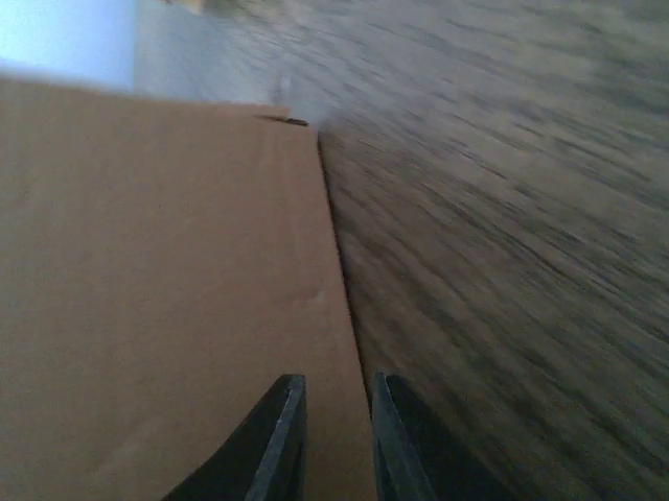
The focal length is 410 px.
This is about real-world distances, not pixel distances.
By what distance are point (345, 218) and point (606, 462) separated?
0.084 m

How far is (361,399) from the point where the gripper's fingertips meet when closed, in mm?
18

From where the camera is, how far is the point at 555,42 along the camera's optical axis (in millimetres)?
68

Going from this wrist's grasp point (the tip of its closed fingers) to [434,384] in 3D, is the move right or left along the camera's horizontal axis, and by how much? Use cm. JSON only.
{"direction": "right", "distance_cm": 2.2}

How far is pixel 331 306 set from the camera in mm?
119

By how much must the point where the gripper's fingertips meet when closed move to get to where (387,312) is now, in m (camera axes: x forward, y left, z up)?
(0.013, -0.013, 0.018)

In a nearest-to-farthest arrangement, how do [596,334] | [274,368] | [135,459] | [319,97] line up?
[596,334]
[135,459]
[274,368]
[319,97]

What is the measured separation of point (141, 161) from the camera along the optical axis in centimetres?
10.9

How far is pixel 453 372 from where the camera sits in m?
0.090

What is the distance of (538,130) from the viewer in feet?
0.233

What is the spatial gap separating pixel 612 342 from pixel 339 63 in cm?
10.4

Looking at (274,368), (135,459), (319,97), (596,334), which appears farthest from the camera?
(319,97)

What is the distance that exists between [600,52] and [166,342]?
10.2 centimetres

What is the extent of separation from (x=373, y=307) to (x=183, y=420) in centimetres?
5.5

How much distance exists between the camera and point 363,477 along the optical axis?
103 millimetres

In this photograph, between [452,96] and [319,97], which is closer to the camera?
[452,96]

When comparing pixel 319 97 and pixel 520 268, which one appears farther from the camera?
pixel 319 97

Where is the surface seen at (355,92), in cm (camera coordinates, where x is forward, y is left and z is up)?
(11.7, -0.7, 4.6)

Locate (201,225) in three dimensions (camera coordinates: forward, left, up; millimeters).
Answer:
(110, 36, 7)

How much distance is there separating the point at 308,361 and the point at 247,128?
73 millimetres

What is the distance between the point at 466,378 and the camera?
86 millimetres

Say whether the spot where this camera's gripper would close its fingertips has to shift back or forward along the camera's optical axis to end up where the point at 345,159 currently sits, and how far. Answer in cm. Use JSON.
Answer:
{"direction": "forward", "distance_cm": 2.8}

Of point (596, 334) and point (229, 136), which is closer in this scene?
point (596, 334)

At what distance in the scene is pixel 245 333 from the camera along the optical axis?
0.345 ft

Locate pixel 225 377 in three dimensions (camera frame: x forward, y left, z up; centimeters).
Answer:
(9.9, 2.6, -3.1)

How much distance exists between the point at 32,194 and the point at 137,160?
0.025 meters

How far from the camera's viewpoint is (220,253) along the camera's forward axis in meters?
0.110
